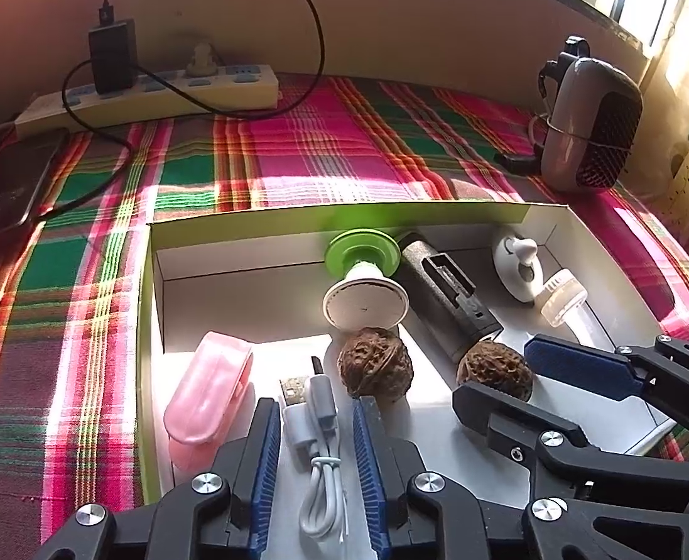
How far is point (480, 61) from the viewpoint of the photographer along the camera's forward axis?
18.03 inches

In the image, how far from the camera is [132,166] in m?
0.236

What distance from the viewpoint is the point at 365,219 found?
181 millimetres

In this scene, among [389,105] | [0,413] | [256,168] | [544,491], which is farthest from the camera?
[389,105]

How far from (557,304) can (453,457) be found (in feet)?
0.329

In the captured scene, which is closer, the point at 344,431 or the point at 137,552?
the point at 137,552

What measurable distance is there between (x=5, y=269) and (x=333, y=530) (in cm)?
21.3

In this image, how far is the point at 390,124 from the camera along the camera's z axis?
0.344 meters

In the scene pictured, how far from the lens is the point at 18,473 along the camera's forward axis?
0.306 ft

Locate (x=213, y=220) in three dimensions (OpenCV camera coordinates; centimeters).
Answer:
(-5.4, -2.5, 15.4)

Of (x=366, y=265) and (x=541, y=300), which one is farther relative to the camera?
(x=541, y=300)

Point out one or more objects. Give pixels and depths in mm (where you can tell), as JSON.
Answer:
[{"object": "white USB cable", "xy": [314, 449]}, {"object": "power strip", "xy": [164, 92], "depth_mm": 284}, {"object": "dark phone", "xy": [0, 197], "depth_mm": 179}, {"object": "pink case", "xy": [207, 393], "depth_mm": 110}]

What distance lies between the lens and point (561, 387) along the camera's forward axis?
16.5cm

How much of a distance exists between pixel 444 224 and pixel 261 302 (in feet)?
0.338

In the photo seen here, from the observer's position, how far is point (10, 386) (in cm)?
11.6

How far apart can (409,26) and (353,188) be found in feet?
1.041

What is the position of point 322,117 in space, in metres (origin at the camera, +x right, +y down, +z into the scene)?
(-0.018, -0.147, 0.328)

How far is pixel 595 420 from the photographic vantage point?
154 millimetres
